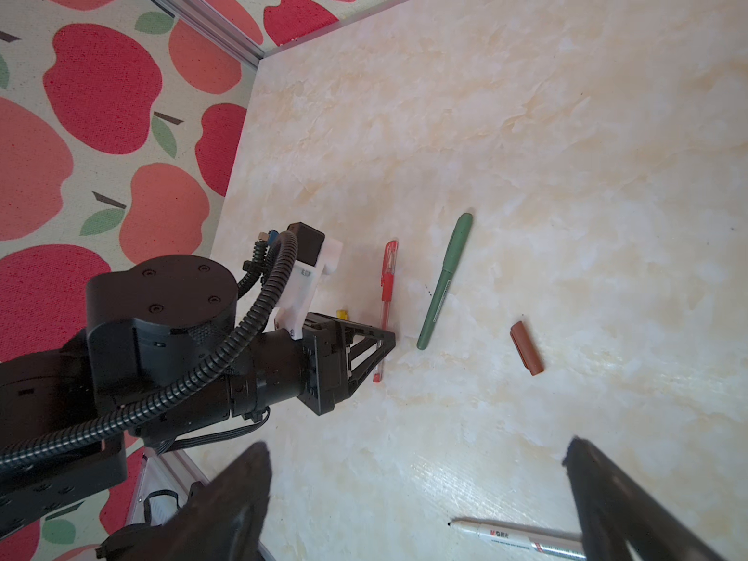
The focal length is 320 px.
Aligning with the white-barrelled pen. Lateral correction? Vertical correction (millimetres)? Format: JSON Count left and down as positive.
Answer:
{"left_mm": -100, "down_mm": 188}
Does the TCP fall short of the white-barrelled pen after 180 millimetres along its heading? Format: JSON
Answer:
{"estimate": false}
